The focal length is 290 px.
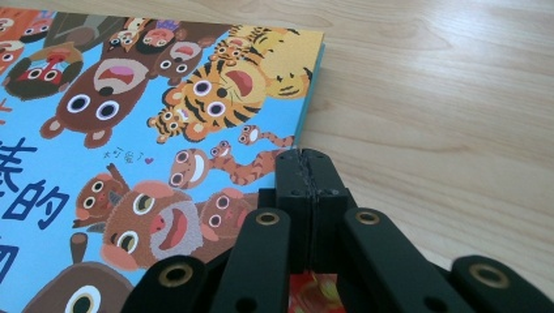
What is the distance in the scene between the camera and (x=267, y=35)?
15.7 centimetres

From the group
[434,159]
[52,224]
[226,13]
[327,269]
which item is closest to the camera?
[327,269]

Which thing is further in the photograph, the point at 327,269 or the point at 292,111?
the point at 292,111

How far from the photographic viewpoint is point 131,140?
0.126 metres

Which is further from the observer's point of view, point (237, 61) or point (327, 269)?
point (237, 61)

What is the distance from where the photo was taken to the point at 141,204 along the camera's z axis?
0.109 metres

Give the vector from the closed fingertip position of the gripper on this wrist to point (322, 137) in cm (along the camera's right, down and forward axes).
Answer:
(1.3, -1.6, 2.5)

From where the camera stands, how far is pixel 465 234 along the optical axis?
0.358ft

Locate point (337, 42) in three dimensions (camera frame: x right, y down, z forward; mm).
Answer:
(36, -67, 166)

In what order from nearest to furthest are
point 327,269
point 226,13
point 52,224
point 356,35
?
1. point 327,269
2. point 52,224
3. point 356,35
4. point 226,13

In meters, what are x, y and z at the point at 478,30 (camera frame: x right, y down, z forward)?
(0.113, -0.070, 0.157)

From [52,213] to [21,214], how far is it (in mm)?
25

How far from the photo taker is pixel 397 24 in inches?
6.59

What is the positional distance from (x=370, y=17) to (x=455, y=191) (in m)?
0.115

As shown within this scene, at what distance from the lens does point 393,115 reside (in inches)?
5.43

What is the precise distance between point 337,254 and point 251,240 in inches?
1.08

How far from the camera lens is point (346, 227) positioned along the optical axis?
0.220 ft

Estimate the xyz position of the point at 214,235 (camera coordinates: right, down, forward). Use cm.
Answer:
(-2.0, 2.6, 9.3)

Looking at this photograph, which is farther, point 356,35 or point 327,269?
point 356,35

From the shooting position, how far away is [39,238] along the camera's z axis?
0.327 ft

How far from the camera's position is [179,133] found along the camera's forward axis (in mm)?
121

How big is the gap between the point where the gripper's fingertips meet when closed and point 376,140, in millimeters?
46

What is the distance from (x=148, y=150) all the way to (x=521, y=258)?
5.85 inches

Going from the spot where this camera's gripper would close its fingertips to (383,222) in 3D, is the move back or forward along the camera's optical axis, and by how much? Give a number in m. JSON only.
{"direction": "back", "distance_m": 0.044}

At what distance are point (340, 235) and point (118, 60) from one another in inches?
6.26

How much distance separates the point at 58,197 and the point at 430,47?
19.2 cm

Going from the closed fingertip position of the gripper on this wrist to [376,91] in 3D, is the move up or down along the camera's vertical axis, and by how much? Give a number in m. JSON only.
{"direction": "up", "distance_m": 0.040}
